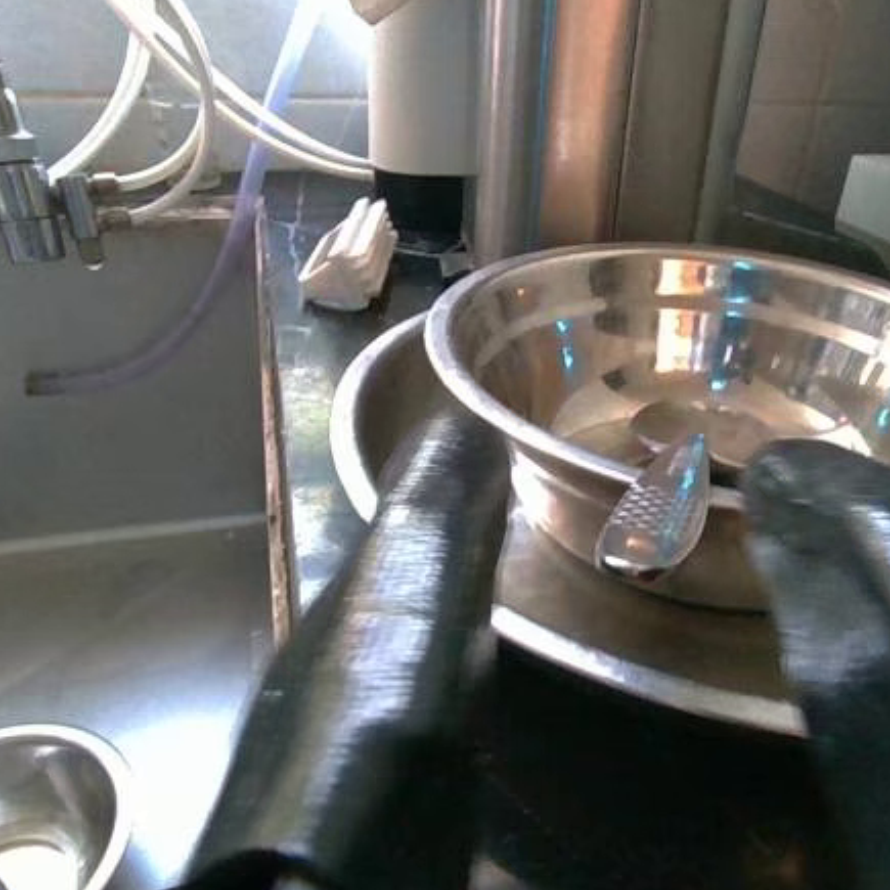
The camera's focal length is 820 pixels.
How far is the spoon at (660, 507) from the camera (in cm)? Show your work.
True size ≈ 1.6 cm
Edges: (632, 486), (701, 537)
Size in pixels = √((701 - 632)² + (537 - 486)²) = 86 px
Distance from the camera = focal length · true size / size in pixels = 820 · 1.6 / 86 = 15.3 cm
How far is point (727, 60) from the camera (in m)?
0.318
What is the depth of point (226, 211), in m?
0.462
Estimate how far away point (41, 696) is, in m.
0.447
